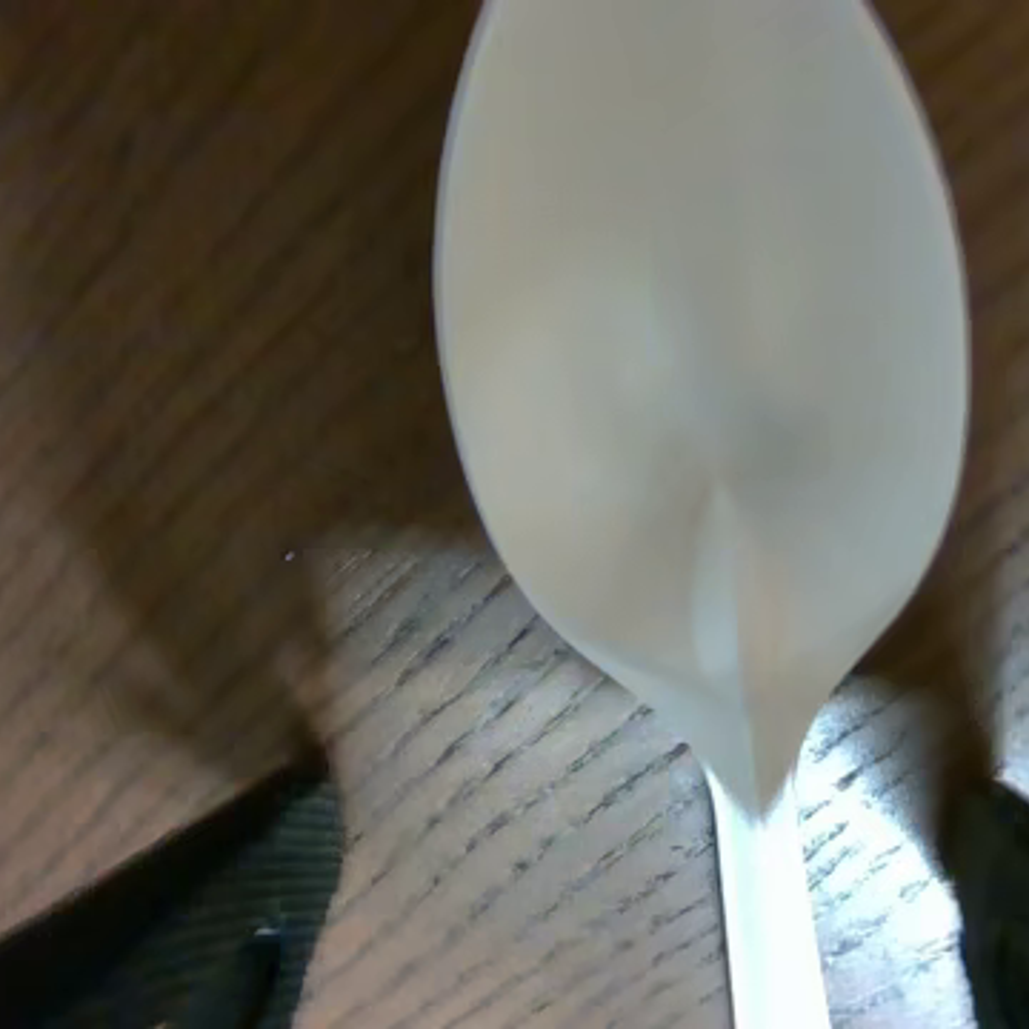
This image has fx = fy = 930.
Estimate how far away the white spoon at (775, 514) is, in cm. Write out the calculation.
Physical size: about 3.8 cm
Edges: (484, 514), (947, 514)
Size in pixels = 947 - 484 = 463 px
Distance = focal length * physical size / size in pixels = 930 * 3.8 / 463 = 7.6 cm
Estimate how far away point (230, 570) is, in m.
0.085
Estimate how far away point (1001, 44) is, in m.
0.067
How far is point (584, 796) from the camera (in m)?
0.094
